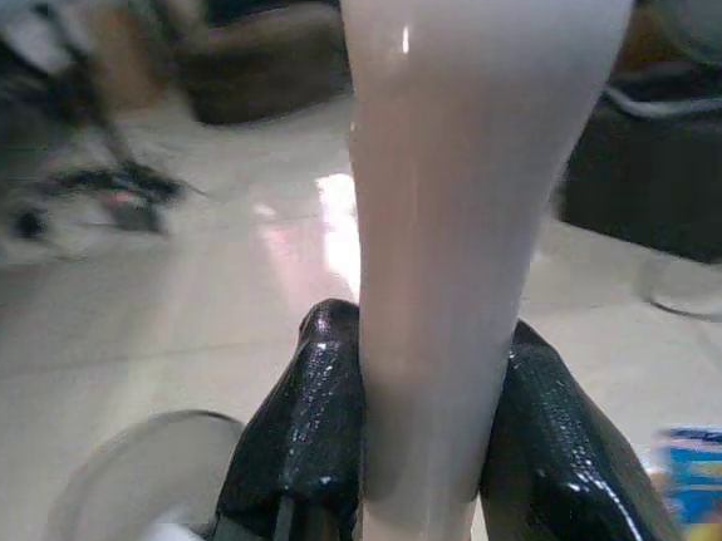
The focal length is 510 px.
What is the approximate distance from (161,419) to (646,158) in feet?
3.174

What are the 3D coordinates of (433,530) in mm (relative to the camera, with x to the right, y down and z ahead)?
(12, 43, 83)

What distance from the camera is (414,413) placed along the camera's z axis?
67 millimetres

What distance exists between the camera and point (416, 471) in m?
0.073

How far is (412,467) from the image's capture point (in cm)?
7.3

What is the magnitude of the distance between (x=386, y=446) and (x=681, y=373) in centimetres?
94.7

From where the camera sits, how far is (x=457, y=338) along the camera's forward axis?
61 millimetres

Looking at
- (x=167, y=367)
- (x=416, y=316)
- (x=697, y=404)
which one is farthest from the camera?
(x=167, y=367)

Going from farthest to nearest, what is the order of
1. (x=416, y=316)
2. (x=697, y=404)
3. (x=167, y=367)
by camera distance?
(x=167, y=367) → (x=697, y=404) → (x=416, y=316)

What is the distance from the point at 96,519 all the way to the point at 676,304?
987 millimetres

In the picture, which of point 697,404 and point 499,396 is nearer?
point 499,396

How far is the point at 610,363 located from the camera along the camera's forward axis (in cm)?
86.7

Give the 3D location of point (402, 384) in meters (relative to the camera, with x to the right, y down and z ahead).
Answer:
(0.005, 0.015, 0.065)

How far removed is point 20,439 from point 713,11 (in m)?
1.444

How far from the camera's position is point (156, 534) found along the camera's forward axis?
65.4 centimetres

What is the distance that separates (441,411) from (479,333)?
0.043 ft

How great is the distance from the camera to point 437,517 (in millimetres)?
81

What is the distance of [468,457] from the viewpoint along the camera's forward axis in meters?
0.074

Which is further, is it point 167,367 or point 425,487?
point 167,367

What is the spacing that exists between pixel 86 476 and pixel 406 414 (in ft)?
2.011

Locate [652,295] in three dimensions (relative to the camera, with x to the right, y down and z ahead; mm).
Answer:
(561, 49, 965)

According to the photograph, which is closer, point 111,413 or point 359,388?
point 359,388

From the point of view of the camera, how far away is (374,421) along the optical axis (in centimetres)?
7.1
